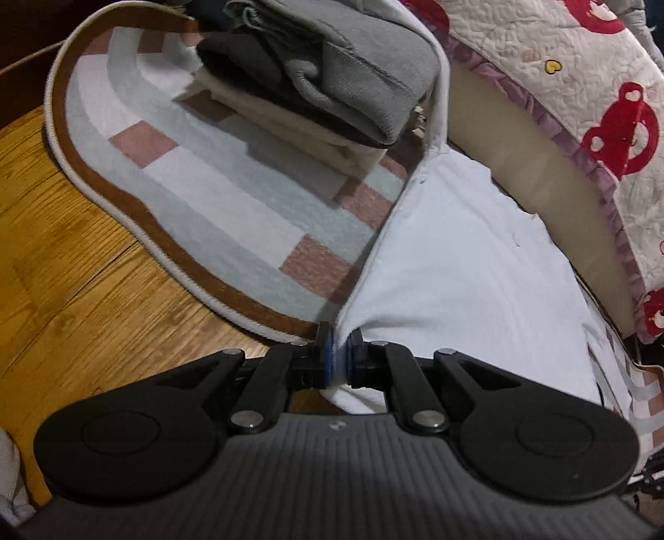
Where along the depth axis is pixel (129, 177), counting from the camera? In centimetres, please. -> about 24.9 centimetres
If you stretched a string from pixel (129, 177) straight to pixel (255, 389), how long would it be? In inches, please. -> about 10.9 inches
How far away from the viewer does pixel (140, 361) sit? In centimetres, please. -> about 18.3 centimetres
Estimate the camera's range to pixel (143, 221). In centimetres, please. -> about 23.8 centimetres
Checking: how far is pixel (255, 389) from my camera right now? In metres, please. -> about 0.076 metres
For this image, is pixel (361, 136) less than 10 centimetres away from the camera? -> nope
